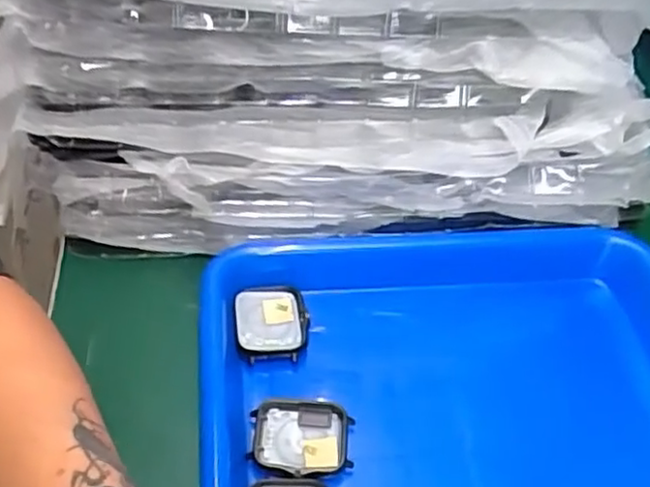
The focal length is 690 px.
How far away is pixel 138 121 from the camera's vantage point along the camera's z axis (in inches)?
14.39

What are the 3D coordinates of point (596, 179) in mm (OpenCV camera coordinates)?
(144, -32, 387)

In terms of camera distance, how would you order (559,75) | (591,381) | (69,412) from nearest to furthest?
(69,412), (559,75), (591,381)

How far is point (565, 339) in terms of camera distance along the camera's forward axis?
41.4 cm

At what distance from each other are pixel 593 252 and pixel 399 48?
0.508ft

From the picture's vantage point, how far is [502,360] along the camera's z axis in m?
0.438

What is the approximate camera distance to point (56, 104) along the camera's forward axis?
0.365 meters

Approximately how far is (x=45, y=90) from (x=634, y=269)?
0.332 meters

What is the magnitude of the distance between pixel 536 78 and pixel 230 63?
0.498 ft

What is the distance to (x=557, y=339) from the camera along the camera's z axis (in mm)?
417

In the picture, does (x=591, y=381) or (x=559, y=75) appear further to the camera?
(x=591, y=381)

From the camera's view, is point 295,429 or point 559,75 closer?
point 295,429

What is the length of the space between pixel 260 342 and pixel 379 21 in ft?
0.545

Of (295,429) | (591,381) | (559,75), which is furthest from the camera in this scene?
(591,381)

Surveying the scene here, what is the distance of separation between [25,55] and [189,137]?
0.304ft

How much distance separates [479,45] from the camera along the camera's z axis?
352 millimetres

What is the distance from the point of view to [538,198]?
0.382 m

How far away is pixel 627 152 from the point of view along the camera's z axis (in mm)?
379

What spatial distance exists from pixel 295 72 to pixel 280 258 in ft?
0.317

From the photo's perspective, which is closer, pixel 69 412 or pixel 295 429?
pixel 69 412

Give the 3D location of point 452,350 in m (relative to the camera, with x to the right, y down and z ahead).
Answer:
(0.081, 0.070, 0.443)

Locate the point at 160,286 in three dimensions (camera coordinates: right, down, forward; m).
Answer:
(-0.101, 0.027, 0.414)

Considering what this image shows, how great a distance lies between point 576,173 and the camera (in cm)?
38.6
